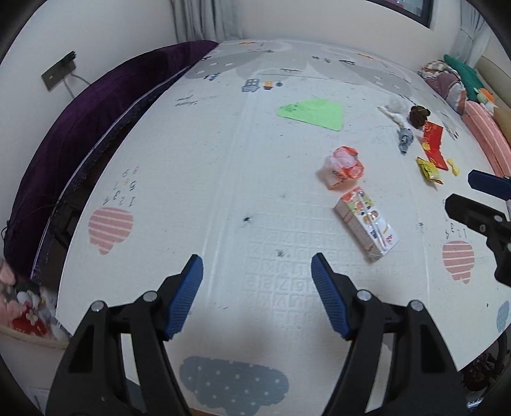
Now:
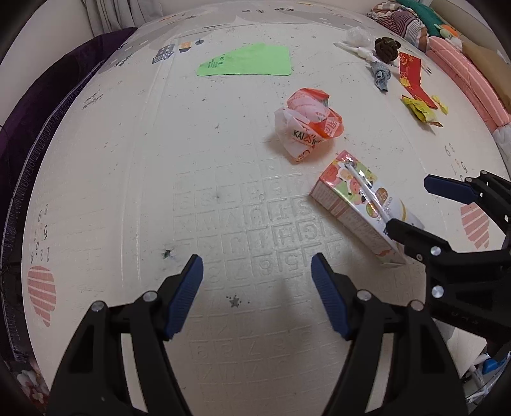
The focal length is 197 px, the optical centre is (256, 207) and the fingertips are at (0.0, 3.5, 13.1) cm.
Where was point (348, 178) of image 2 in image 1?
[356, 200]
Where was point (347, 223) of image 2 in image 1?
[351, 226]
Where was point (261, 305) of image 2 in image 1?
[295, 259]
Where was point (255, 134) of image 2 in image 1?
[311, 167]
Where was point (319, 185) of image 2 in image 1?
[340, 202]
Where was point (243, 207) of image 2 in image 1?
[296, 205]
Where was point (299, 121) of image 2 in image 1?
[337, 165]
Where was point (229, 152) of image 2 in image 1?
[293, 173]
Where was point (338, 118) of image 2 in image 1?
[361, 168]
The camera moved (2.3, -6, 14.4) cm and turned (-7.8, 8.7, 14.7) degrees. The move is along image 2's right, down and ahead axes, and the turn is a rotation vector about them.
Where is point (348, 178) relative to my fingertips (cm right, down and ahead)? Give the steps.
Match in image 1: (356, 200)
Lens distortion: too large to triangulate
Depth ≈ 16.3 cm
Right of the camera ≈ 8.4 cm
Down from the camera ≈ -2.7 cm
From the fingertips = (right, down, depth) - fingertips = (8.4, -2.7, 16.3) - (0.0, 3.5, 13.1) = (8.4, -6.2, 3.2) cm
Is that point where the fingertips would close? no
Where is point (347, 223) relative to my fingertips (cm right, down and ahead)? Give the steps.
Match in image 1: (351, 226)
Lens distortion: small
Without the rotation = (351, 226) rotated by (7.8, -8.7, -14.7) degrees = (315, 179)
Parallax in y = 179 - 223 = -44 px
Pixels from centre = 179 - 207 = -28 px
Depth = (focal length · move down - pixels from centre · move ahead) / parallax = (197 · (-6) - (-28) · 14.4) / (-44) = (-1182 - (-403.2)) / (-44) = -778.8 / (-44) = 17.7 cm
Right of the camera ≈ 8.9 cm
Down from the camera ≈ 1.5 cm
From the fingertips = (right, down, depth) - fingertips = (8.9, 1.5, 17.7) - (0.0, 3.5, 13.1) = (8.9, -2.0, 4.6) cm
Is that point where the fingertips would close? no
